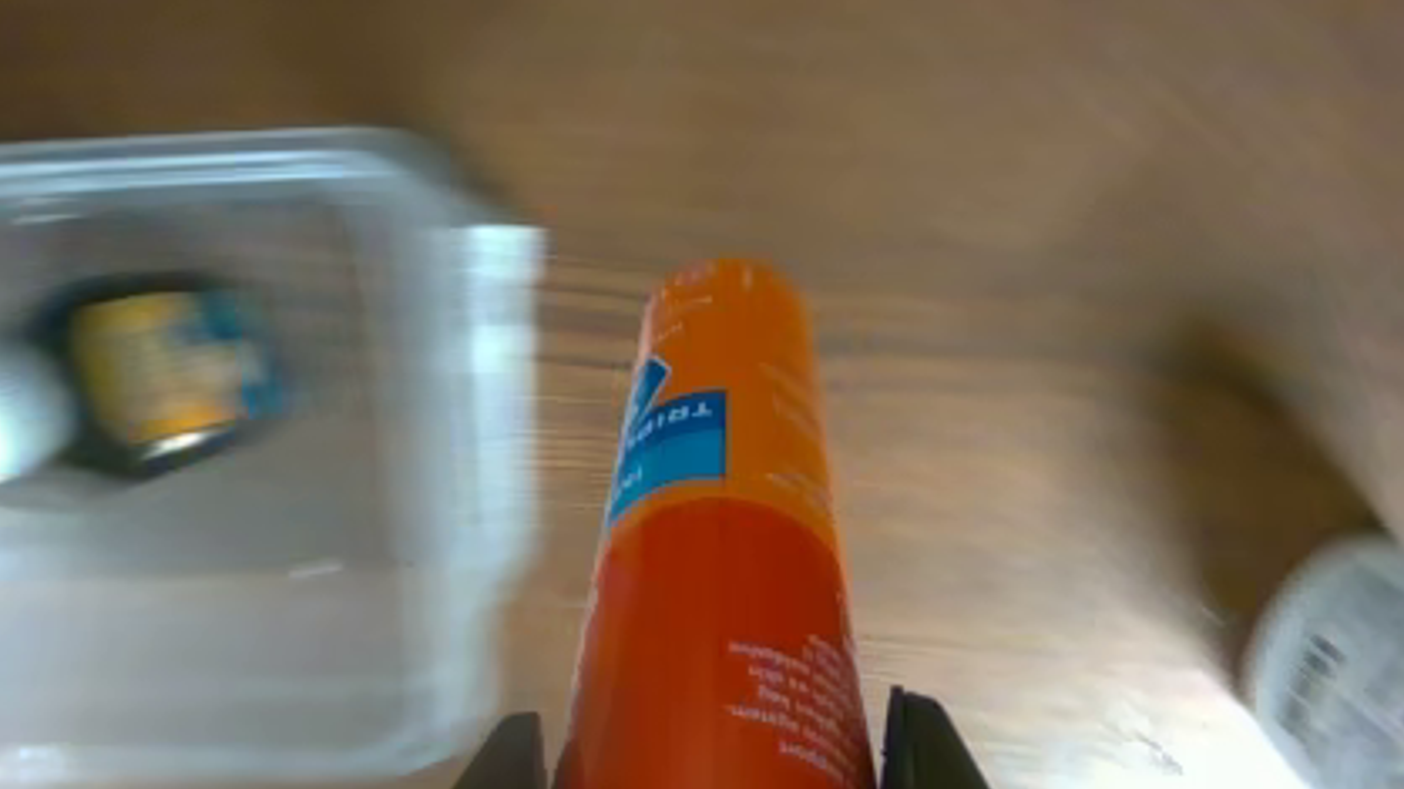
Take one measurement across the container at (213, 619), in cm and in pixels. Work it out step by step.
True size: about 20.6 cm
Opposite edges: (65, 146), (65, 777)
Apparent size = 777 - 146 = 631 px
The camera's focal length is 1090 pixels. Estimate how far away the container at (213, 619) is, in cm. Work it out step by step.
Distance from the camera = focal length * true size / apparent size = 1090 * 20.6 / 631 = 35.6 cm
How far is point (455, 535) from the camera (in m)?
0.331
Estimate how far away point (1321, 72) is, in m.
0.284
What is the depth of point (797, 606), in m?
0.095
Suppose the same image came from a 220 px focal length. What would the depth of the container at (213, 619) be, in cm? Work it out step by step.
Distance from the camera = focal length * true size / apparent size = 220 * 20.6 / 631 = 7.2 cm
